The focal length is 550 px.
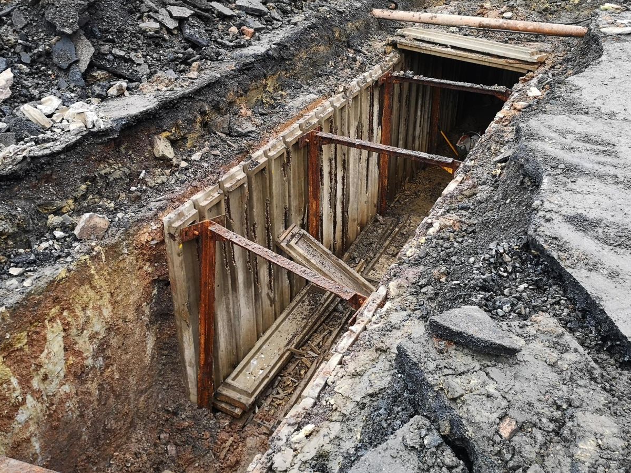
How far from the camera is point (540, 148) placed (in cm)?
411

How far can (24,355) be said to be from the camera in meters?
3.93

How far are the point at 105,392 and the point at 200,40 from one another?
3.91 m

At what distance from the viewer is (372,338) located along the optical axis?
2.89 metres

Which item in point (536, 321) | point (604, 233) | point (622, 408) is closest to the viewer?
point (622, 408)

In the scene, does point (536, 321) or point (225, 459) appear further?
point (225, 459)

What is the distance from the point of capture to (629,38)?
6436 mm

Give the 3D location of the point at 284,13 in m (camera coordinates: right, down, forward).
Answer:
(-0.41, -2.99, 7.35)

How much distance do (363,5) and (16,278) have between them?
6243mm

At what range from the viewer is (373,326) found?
2.97 meters

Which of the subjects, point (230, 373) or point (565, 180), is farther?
point (230, 373)

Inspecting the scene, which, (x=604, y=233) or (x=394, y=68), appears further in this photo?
(x=394, y=68)

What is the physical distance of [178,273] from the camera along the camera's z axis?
4761 mm

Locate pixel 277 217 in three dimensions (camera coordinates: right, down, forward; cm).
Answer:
(-40, -20, 593)

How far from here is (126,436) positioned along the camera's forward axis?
5001mm

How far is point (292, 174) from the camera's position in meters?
5.96

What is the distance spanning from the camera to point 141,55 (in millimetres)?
5971

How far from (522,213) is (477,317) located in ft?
3.82

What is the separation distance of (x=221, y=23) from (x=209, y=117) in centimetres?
172

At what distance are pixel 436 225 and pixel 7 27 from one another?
15.5ft

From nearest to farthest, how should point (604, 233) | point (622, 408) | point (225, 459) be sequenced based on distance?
point (622, 408) < point (604, 233) < point (225, 459)

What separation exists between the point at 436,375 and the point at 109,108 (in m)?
4.13

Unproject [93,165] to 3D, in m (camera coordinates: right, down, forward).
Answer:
(-1.91, -0.61, 4.81)
